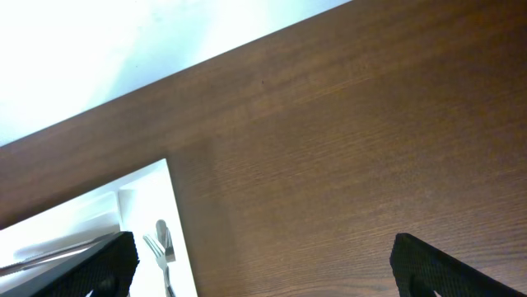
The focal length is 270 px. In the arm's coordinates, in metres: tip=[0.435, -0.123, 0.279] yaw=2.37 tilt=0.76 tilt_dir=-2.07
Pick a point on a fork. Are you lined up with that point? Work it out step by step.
Fork: pixel (152, 242)
Spot straight below the gripper: (314, 234)
Offset right in the image ≈ -0.246 m
Offset up in the image ≈ -0.017 m
Image right, in the arm's axes = (cos(yaw), sin(yaw)) = (cos(2.37), sin(2.37)) = (-0.717, 0.697)
Image up, in the arm's axes = (-sin(yaw), cos(yaw)) = (-0.697, -0.717)
Move = offset right × image right + offset up × image up = -0.246 × (-0.717, 0.697) + (-0.017) × (-0.697, -0.717) = (0.188, -0.159) m
New position = tip + move = (0.435, -0.123) + (0.188, -0.159) = (0.623, -0.282) m
Distance to move = √(0.188² + (-0.159)²) = 0.246 m
Lined up (within 0.02 m)? 0.246 ≥ 0.02, so no
